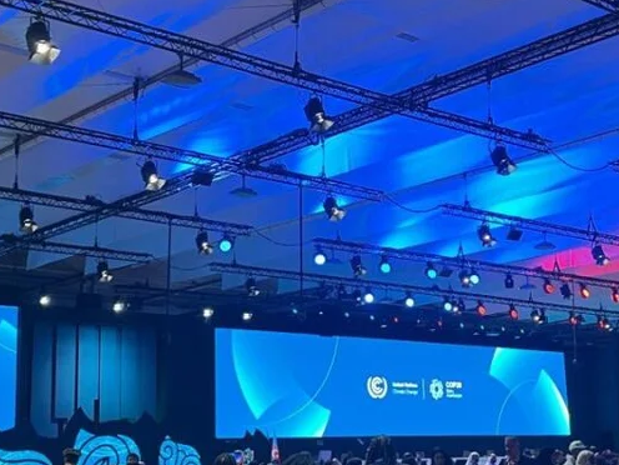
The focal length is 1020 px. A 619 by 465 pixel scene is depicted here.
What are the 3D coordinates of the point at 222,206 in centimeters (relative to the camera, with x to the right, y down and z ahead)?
(-128, -37, 1511)

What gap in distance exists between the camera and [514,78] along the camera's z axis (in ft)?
34.9

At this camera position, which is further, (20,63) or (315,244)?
(315,244)

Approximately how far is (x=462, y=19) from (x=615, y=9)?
1.55 metres

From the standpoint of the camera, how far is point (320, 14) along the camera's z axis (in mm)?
9312

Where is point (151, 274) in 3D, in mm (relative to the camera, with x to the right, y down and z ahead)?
(-3119, 835, 20222)

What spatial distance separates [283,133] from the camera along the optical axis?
12.4 m

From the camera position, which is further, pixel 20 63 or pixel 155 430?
pixel 155 430

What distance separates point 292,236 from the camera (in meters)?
16.9

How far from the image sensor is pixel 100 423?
1957cm

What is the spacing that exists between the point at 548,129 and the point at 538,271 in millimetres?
7328

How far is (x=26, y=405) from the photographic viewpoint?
1856cm

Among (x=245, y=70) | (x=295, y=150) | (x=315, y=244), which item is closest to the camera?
(x=245, y=70)

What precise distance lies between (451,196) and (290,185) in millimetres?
2417

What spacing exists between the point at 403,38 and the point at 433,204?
5.36 metres

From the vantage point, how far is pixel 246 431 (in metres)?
19.9

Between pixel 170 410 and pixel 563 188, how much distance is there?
9485 millimetres

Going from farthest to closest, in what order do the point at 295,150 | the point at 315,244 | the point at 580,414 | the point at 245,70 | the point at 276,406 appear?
the point at 580,414, the point at 276,406, the point at 315,244, the point at 295,150, the point at 245,70

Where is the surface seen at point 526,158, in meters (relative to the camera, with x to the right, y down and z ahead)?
(2.79, -0.95, 13.03)

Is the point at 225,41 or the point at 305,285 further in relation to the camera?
the point at 305,285

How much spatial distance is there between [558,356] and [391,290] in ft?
21.8

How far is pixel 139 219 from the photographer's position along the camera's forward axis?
49.0 ft

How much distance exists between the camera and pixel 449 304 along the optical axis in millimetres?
19908
